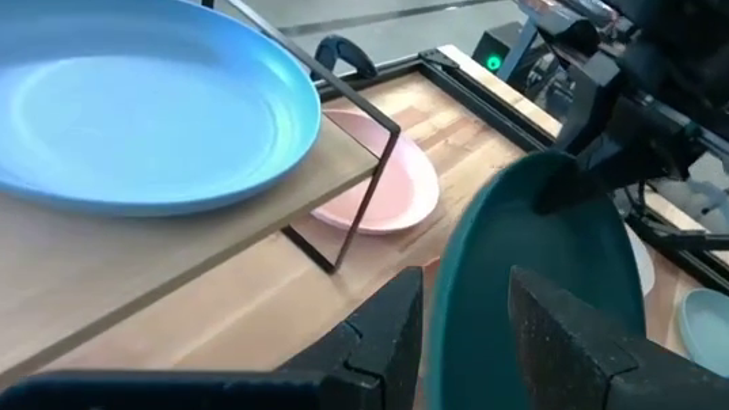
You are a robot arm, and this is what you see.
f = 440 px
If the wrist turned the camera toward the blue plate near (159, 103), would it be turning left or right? left
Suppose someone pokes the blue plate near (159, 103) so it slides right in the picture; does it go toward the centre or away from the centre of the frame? toward the centre
